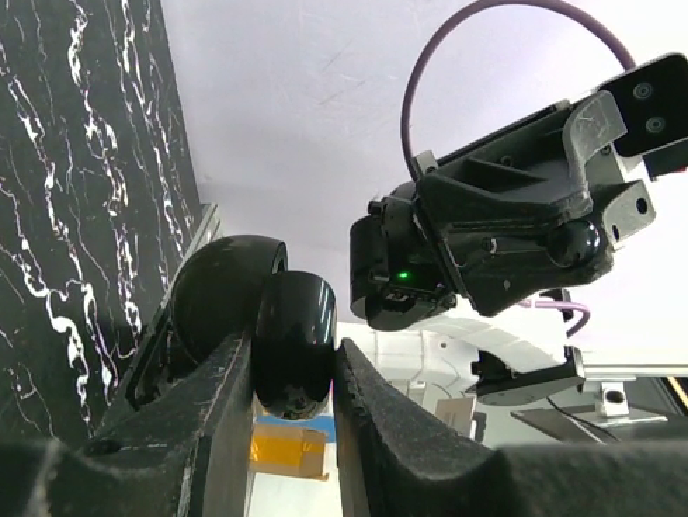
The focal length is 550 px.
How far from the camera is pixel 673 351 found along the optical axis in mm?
939

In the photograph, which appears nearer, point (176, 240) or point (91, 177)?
point (91, 177)

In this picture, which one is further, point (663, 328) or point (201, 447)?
point (663, 328)

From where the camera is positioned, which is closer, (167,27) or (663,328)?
(167,27)

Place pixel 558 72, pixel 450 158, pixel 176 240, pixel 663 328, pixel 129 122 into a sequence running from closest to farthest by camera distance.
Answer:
pixel 450 158 → pixel 129 122 → pixel 176 240 → pixel 558 72 → pixel 663 328

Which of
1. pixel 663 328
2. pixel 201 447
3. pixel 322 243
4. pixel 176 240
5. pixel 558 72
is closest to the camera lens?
pixel 201 447

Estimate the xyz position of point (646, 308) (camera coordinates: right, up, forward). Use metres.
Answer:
(0.473, -0.079, 0.896)

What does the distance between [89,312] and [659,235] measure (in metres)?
0.769

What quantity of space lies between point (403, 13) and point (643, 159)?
445mm

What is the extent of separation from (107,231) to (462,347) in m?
0.368

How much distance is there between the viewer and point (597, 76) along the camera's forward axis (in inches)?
27.65

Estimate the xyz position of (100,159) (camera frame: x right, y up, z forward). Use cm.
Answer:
(-21.1, 8.6, 46.3)

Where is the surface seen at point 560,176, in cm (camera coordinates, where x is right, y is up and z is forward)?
(7.9, 3.0, 20.8)

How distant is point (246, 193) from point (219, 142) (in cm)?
8.4

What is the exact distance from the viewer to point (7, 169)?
33.3 cm

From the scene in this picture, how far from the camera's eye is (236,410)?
105 millimetres

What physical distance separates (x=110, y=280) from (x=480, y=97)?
0.505 metres

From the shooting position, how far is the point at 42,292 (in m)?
0.367

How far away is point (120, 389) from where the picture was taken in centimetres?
48.5

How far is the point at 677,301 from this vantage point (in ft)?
2.913

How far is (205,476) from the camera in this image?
0.071 m

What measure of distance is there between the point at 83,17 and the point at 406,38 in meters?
0.384

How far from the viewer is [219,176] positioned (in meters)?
0.784
